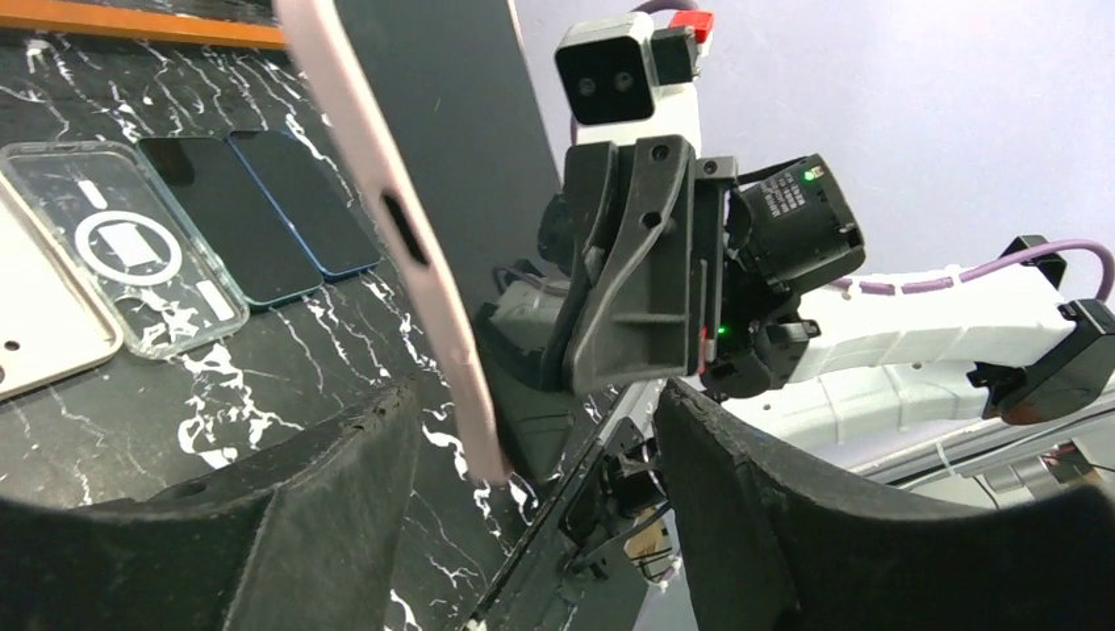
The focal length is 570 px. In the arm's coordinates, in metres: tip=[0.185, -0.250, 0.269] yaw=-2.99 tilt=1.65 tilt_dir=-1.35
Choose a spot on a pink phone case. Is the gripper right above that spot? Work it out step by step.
Pink phone case: pixel (318, 45)
Going straight down, the gripper lands at: (501, 412)
Gap right in the image ~ -0.084 m
Gap up in the image ~ 0.010 m
Image right, in the arm's axes = (cos(yaw), sin(yaw)) = (cos(-2.99), sin(-2.99)) = (-0.989, -0.151)
Image up, in the arm's axes = (-sin(yaw), cos(yaw)) = (0.151, -0.989)
Move = gap right * image right + gap up * image up = -0.084 * (-0.989, -0.151) + 0.010 * (0.151, -0.989) = (0.085, 0.003) m
Target = tip + move = (0.185, -0.250) + (0.085, 0.003) = (0.270, -0.247) m
Length of the move = sqrt(0.085**2 + 0.003**2) = 0.085 m
Lined up (within 0.02 m)? 0.085 >= 0.02, so no
